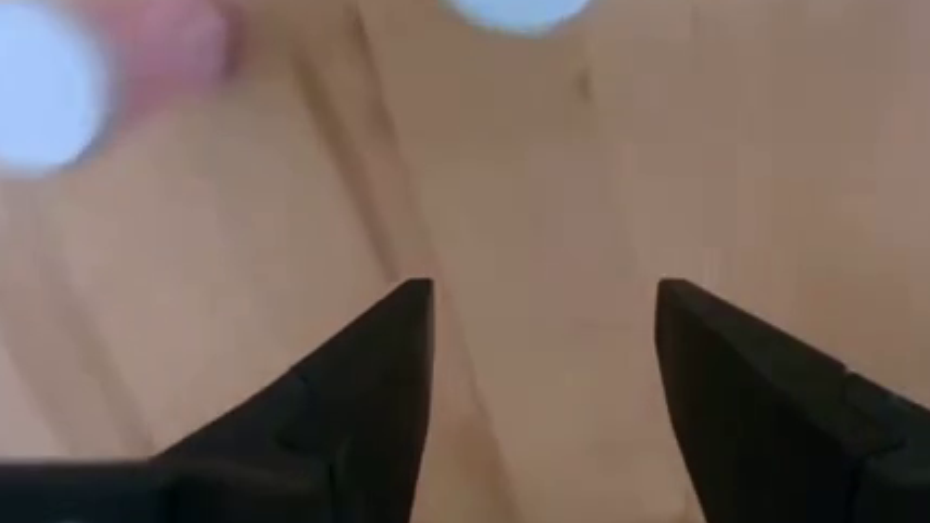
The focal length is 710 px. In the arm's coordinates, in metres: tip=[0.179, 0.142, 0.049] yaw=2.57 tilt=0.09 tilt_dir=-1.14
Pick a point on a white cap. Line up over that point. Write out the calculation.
White cap: pixel (20, 81)
Going straight down, the gripper lands at: (555, 190)
Gap right in the image ≈ -0.073 m
Gap up in the image ≈ 0.035 m
Image right, in the arm's axes = (cos(yaw), sin(yaw)) = (cos(2.57), sin(2.57)) = (-0.841, 0.541)
Image up, in the arm's axes = (-sin(yaw), cos(yaw)) = (-0.541, -0.841)
Move = gap right × image right + gap up × image up = -0.073 × (-0.841, 0.541) + 0.035 × (-0.541, -0.841) = (0.042, -0.069) m
Goal = tip + move = (0.179, 0.142) + (0.042, -0.069) = (0.221, 0.073) m
Length of the move = √(0.042² + (-0.069)²) = 0.081 m
Lined up before the move (within 0.02 m)? 0.081 ≥ 0.02, so no
